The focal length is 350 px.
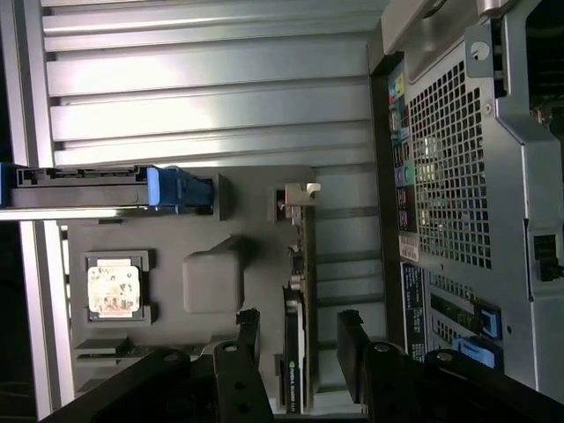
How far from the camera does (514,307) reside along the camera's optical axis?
0.517ft

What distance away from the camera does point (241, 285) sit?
174mm

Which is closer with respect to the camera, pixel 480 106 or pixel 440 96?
pixel 480 106

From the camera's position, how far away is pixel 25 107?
30.7 cm

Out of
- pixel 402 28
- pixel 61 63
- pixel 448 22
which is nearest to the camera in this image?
pixel 448 22

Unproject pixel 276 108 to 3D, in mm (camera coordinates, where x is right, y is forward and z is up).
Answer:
(-4, 310, 96)

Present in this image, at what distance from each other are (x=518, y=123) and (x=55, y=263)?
1.171 ft

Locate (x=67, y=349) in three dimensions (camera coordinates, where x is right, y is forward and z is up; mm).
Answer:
(-194, 312, -121)

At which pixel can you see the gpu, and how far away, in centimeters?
(293, 374), 23.7 centimeters

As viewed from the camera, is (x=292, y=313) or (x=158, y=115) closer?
(x=292, y=313)

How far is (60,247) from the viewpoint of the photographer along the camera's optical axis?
0.309m

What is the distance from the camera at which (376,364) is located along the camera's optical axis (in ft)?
0.307

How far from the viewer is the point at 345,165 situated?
1.023ft

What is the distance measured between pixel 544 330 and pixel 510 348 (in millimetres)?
21

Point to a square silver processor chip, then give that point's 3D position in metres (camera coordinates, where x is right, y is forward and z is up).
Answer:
(113, 289), at (-0.141, 0.290, -0.062)

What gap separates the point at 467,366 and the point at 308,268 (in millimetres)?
143

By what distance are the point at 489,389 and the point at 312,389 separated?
208mm

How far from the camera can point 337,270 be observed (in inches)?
12.36

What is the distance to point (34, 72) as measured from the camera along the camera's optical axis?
1.008 ft
